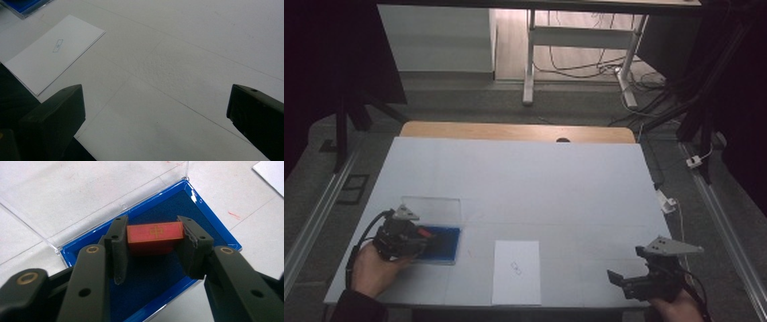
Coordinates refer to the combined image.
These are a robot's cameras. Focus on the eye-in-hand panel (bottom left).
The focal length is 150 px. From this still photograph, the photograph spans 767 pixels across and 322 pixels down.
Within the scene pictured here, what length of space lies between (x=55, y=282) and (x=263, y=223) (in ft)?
0.625

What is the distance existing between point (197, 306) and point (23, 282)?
4.90 inches

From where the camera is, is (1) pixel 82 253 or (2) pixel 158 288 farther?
(2) pixel 158 288

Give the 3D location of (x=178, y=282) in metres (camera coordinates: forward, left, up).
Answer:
(0.117, -0.029, -0.033)

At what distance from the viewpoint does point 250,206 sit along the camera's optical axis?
0.155 meters

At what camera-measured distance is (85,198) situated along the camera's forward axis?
14.8 centimetres

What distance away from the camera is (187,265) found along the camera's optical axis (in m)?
0.086

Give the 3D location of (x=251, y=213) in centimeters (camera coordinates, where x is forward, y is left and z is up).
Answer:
(15.3, -11.6, 3.0)

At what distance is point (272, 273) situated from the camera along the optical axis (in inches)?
5.41

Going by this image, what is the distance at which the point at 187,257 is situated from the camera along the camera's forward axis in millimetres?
85

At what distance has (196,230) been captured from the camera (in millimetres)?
83

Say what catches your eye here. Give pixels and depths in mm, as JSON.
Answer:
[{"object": "blue-lined case", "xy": [207, 224], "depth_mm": 132}, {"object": "small red block", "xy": [154, 232], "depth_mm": 88}]

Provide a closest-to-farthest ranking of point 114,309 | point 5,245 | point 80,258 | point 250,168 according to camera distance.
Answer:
point 80,258 → point 114,309 → point 5,245 → point 250,168

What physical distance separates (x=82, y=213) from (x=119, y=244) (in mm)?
88

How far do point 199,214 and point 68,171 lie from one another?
143 millimetres

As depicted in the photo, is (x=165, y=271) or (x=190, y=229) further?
(x=165, y=271)

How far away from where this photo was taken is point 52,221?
140 millimetres

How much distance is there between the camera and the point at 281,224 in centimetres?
15.1
